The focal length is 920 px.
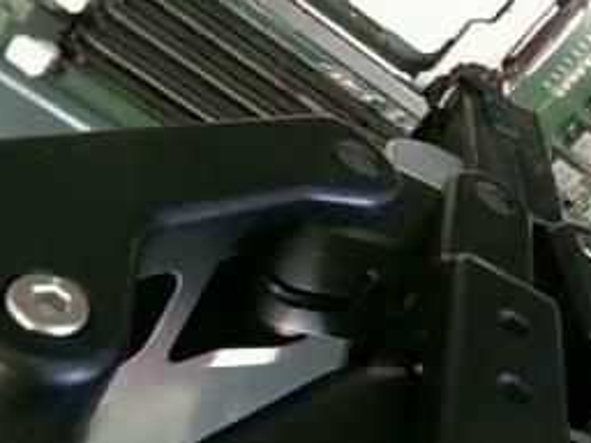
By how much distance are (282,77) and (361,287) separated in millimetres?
134

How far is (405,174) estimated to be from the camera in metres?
0.12

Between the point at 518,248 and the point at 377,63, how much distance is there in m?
0.13

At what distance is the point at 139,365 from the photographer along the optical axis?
99 mm

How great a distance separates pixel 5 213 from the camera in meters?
0.08

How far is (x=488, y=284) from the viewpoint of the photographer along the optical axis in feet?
0.32

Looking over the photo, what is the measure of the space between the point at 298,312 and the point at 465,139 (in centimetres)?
5.0

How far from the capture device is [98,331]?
0.08m

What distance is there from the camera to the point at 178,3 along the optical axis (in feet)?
0.76

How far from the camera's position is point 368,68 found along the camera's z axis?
0.24m

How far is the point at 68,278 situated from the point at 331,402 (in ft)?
0.08

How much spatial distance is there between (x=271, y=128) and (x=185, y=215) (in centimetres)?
2.3

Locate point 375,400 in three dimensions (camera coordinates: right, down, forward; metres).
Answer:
(0.008, 0.017, 0.086)

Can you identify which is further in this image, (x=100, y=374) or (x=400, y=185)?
(x=400, y=185)

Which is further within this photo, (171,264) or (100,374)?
(171,264)

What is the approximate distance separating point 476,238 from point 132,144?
4.1 cm

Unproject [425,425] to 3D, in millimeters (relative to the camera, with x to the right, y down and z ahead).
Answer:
(11, 18, 80)

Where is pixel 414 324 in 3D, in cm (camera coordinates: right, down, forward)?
(1.3, 1.1, 10.0)

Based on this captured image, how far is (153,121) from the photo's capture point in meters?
0.25

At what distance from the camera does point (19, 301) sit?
0.08 metres
